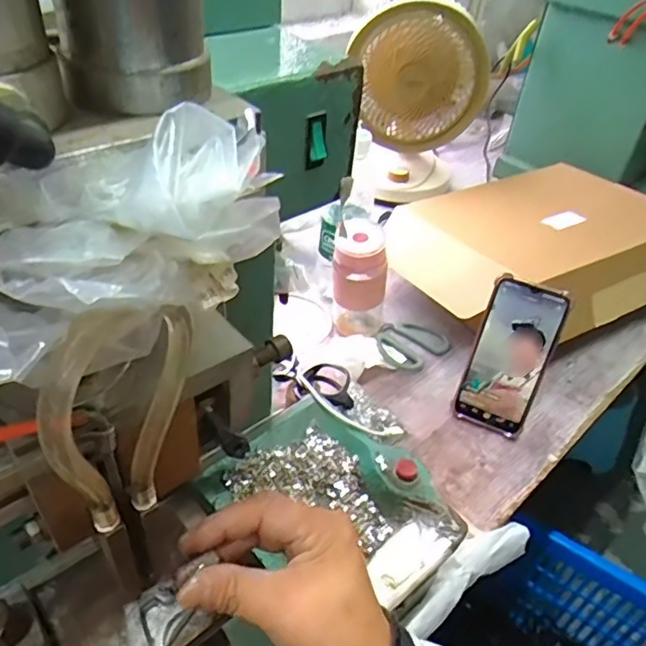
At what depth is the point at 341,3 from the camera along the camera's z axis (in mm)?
1272

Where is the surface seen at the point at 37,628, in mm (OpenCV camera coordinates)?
(-134, 144, 263)

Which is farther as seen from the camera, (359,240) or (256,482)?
(359,240)

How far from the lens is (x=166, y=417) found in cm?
19.8

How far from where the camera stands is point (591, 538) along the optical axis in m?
1.396

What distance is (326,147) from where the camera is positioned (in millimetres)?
311

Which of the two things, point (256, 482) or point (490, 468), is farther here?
point (490, 468)

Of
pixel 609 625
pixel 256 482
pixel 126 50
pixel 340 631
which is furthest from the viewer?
pixel 609 625

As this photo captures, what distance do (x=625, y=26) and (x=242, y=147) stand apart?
929 mm

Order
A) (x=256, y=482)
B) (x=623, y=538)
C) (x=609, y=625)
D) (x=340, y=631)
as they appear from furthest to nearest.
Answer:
(x=623, y=538) → (x=609, y=625) → (x=256, y=482) → (x=340, y=631)

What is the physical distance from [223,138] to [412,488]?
407 mm

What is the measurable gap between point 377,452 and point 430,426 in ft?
0.472

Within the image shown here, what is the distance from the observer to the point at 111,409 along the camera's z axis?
0.195 meters

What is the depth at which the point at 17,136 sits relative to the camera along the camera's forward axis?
4.23 inches

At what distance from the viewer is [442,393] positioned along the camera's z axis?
0.661 m

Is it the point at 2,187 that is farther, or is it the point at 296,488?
the point at 296,488

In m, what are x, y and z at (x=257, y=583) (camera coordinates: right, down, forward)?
(-0.030, 0.121, 0.258)

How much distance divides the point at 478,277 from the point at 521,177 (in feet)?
1.656

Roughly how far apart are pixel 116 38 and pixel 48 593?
0.872 feet

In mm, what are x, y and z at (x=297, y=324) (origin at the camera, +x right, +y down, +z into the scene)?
(-35, 2, 749)

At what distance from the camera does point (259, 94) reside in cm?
26.7

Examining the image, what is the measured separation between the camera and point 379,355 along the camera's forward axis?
690mm

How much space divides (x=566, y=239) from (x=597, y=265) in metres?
0.351
